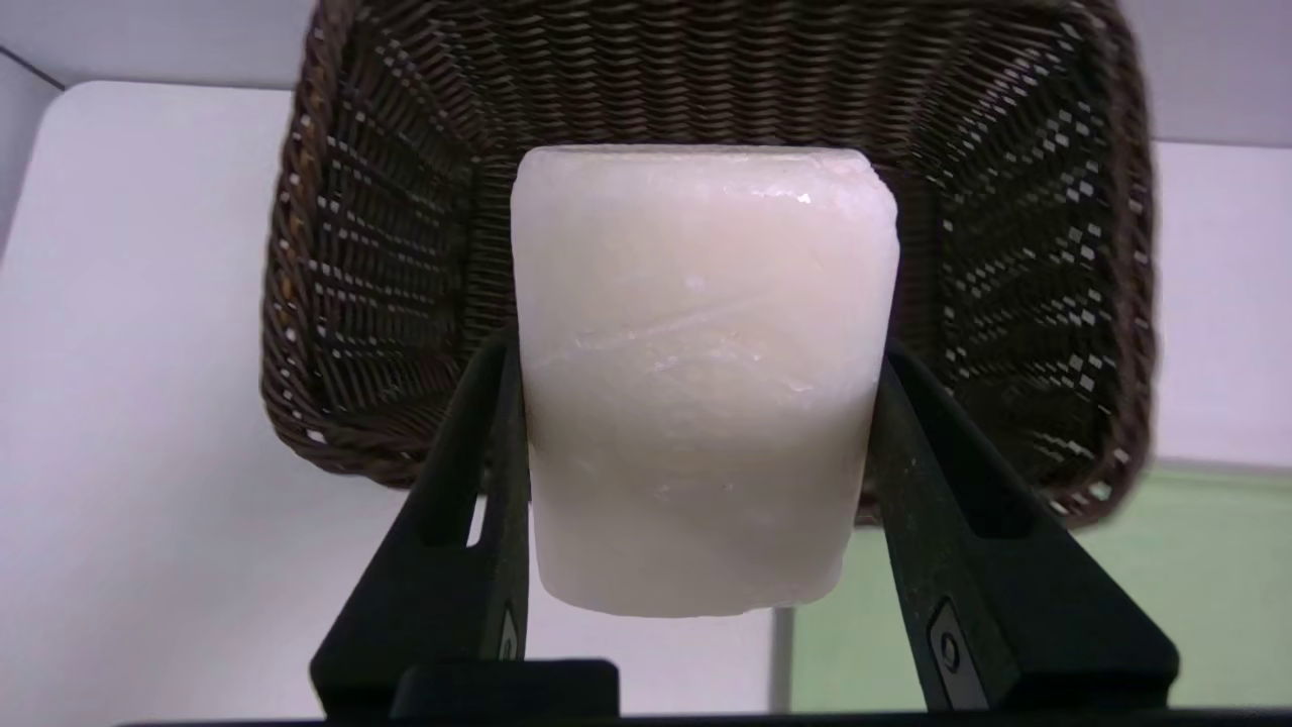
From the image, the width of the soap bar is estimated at 6.3cm.
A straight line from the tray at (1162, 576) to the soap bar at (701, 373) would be 29.7cm long.
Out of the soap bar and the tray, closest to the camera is the soap bar.
